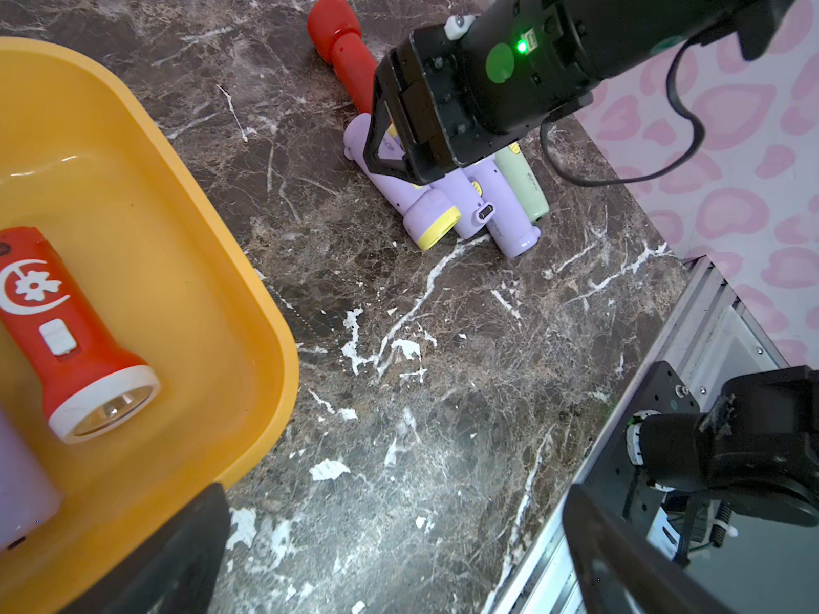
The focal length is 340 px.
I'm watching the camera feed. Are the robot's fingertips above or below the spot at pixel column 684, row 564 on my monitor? above
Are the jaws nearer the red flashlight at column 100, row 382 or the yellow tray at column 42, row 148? the red flashlight
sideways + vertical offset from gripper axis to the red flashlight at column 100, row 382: 14.8 cm to the left, 2.2 cm down
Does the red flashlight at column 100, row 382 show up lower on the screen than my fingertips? no
